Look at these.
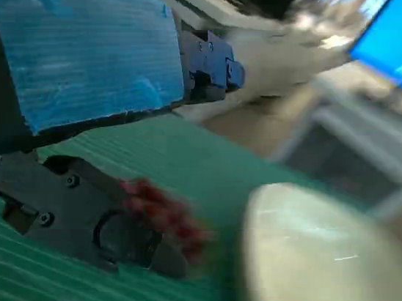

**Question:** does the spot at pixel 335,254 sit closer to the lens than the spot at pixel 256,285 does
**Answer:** No

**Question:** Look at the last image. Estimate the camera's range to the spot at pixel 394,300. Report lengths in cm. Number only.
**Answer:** 35.3

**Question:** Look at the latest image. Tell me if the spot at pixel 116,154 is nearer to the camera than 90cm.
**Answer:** Yes

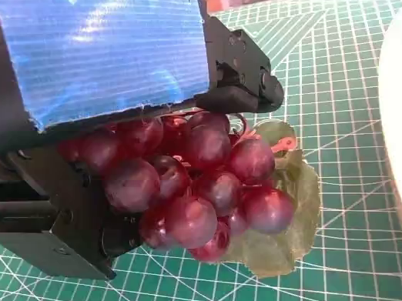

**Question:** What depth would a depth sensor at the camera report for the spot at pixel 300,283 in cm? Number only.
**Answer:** 12.8

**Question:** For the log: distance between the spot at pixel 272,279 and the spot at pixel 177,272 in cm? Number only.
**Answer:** 4.6

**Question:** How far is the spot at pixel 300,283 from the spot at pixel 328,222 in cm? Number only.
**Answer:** 3.3

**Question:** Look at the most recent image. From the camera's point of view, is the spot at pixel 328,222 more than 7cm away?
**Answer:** Yes

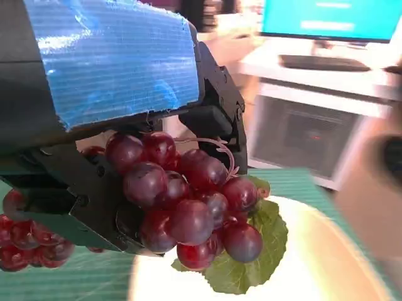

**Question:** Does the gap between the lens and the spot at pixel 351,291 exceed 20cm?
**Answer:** Yes

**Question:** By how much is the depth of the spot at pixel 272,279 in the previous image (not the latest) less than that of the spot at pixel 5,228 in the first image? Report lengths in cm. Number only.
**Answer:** 9.0

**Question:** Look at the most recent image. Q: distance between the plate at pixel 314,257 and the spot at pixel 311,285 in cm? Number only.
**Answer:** 3.5

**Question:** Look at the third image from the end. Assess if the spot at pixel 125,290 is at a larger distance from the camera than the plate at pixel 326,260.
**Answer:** No

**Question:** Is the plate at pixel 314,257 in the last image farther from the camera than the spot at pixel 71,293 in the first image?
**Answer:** Yes

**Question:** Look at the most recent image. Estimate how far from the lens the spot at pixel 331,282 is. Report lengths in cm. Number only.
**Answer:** 28.1

